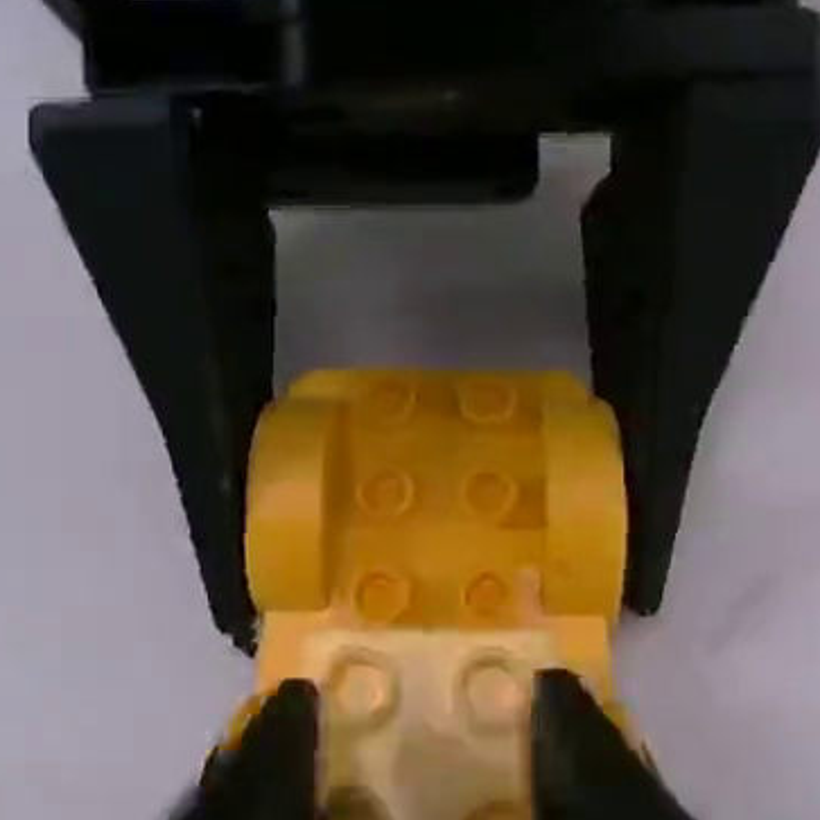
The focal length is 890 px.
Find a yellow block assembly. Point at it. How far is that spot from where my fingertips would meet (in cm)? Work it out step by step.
Where the fingertips would meet: at (431, 724), depth ≈ 9.5 cm
Yellow block assembly: at (439, 522), depth ≈ 12.3 cm
Ahead = object depth − fingertip depth = 12.3 − 9.5 = 2.8 cm
Right of the fingertips ≈ 0.1 cm
Down from the fingertips ≈ -1.8 cm
Straight-line distance = √(ahead² + right² + down²) = √(2.8² + 0.1² + (-1.8)²) = 3.3 cm
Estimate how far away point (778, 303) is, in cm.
17.4
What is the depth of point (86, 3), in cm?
11.4
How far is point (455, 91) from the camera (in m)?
0.115
